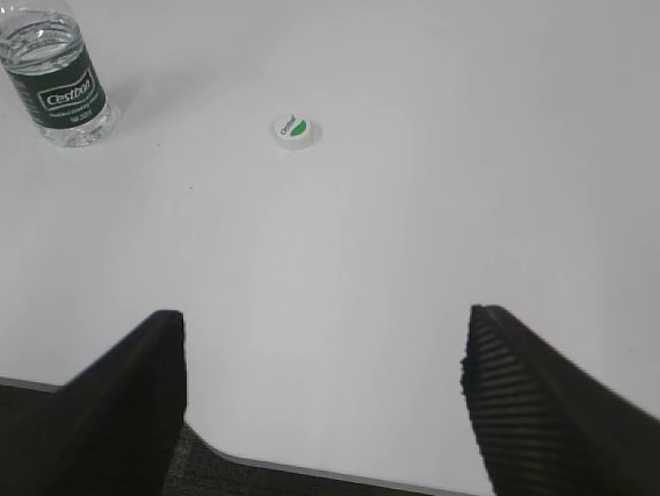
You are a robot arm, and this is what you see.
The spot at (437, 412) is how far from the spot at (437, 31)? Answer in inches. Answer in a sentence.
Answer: Measured in 3D, the distance from the spot at (437, 31) to the spot at (437, 412) is 15.3 in.
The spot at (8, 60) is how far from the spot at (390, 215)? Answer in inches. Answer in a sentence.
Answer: Measured in 3D, the distance from the spot at (390, 215) to the spot at (8, 60) is 11.1 in.
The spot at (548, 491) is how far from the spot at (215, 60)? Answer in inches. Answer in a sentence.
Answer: Measured in 3D, the distance from the spot at (215, 60) to the spot at (548, 491) is 20.6 in.
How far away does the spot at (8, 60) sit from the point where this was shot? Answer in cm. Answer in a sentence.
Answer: Seen from the camera, the spot at (8, 60) lies at a depth of 37.2 cm.
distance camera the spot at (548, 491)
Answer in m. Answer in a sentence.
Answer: The camera is separated from the spot at (548, 491) by 0.084 m.
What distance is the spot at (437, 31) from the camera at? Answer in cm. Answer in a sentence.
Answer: Along the camera's viewing axis, the spot at (437, 31) is 57.0 cm out.
